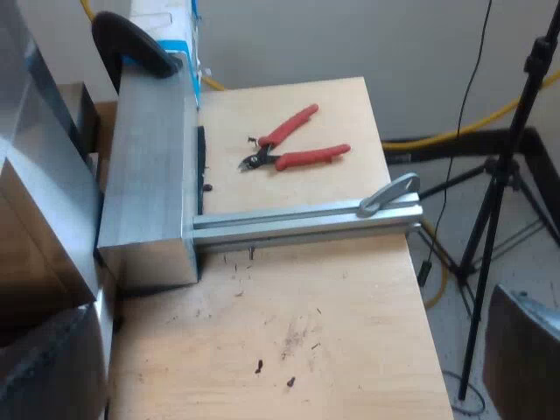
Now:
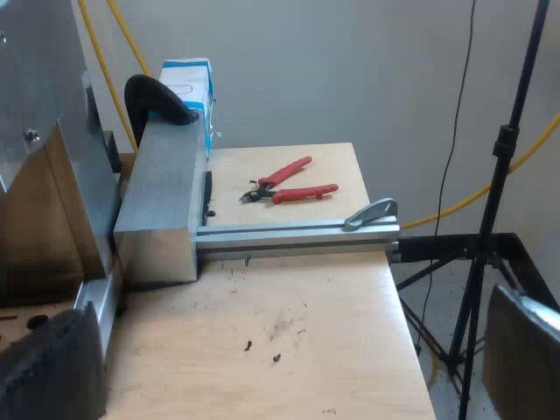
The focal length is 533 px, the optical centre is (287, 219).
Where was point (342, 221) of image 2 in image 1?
[357, 204]
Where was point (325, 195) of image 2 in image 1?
[336, 158]
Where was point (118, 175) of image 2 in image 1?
[96, 155]
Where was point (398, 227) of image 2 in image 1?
[421, 210]
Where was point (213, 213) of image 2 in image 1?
[210, 188]
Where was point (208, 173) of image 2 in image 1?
[200, 130]
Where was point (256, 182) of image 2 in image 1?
[256, 141]
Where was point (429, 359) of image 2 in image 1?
[438, 271]
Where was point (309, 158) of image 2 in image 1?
[315, 107]
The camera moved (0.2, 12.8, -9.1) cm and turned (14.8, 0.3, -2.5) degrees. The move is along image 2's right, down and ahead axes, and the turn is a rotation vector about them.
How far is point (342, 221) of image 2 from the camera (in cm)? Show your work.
Same point in image 1: (357, 204)
Lens distortion: small
Corrected for the turn = (357, 204) rotated by (-14.8, -0.3, 2.5) degrees = (354, 347)
Parallax in y = 347 - 221 = 126 px
Pixels from centre = 347 - 219 = 128 px
Depth = (focal length · move down - pixels from centre · move ahead) / parallax = (533 · 12.8 - 128 · (-9.1)) / 126 = (6822.4 - (-1164.8)) / 126 = 7987.2 / 126 = 63.4 cm
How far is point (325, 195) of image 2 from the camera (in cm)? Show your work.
Same point in image 1: (336, 158)
Lens distortion: small
Corrected for the turn = (336, 158) rotated by (-14.8, -0.3, 2.5) degrees = (333, 299)
Parallax in y = 299 - 195 = 104 px
Pixels from centre = 299 - 219 = 80 px
Depth = (focal length · move down - pixels from centre · move ahead) / parallax = (533 · 12.8 - 80 · (-9.1)) / 104 = (6822.4 - (-728)) / 104 = 7550.4 / 104 = 72.6 cm
